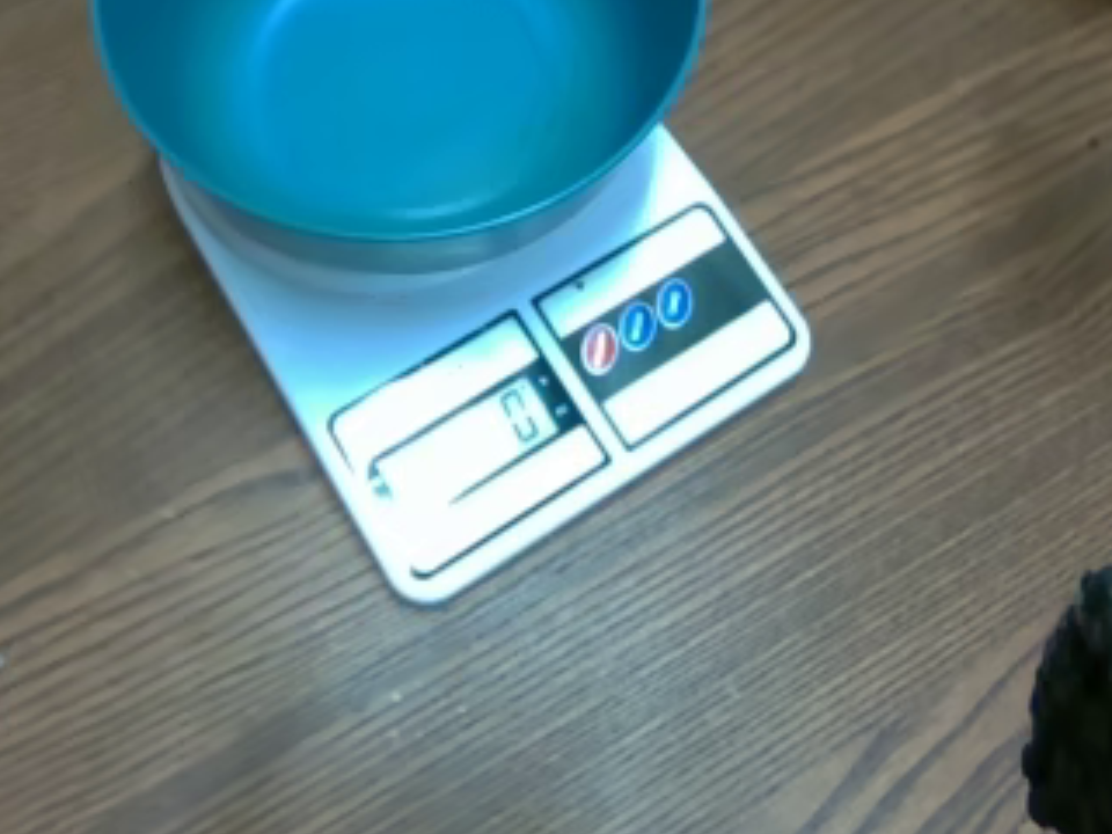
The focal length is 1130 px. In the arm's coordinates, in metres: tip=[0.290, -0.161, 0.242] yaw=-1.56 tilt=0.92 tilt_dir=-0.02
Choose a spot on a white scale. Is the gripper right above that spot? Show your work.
White scale: pixel (505, 383)
Where the gripper would land: (478, 763)
Error right in the image: about 0.005 m
Error up in the image: about 0.106 m
Image right, in the arm's axes = (cos(yaw), sin(yaw)) = (cos(-1.56), sin(-1.56)) = (0.011, -1.000)
Image up, in the arm's axes = (-sin(yaw), cos(yaw)) = (1.000, 0.011)
Move = error right * image right + error up * image up = 0.005 * (0.011, -1.000) + 0.106 * (1.000, 0.011) = (0.106, -0.004) m
New position = tip + move = (0.290, -0.161) + (0.106, -0.004) = (0.396, -0.165) m
Distance to move = sqrt(0.106^2 + (-0.004)^2) = 0.106 m
Lined up (within 0.02 m)? 0.106 >= 0.02, so no
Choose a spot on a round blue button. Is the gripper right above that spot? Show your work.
Round blue button: pixel (637, 321)
Where the gripper would land: (478, 763)
Error right in the image: about 0.046 m
Error up in the image: about 0.128 m
Image right, in the arm's axes = (cos(yaw), sin(yaw)) = (cos(-1.56), sin(-1.56)) = (0.011, -1.000)
Image up, in the arm's axes = (-sin(yaw), cos(yaw)) = (1.000, 0.011)
Move = error right * image right + error up * image up = 0.046 * (0.011, -1.000) + 0.128 * (1.000, 0.011) = (0.129, -0.045) m
New position = tip + move = (0.290, -0.161) + (0.129, -0.045) = (0.419, -0.206) m
Distance to move = sqrt(0.129^2 + (-0.045)^2) = 0.137 m
Lined up (within 0.02 m)? 0.137 >= 0.02, so no
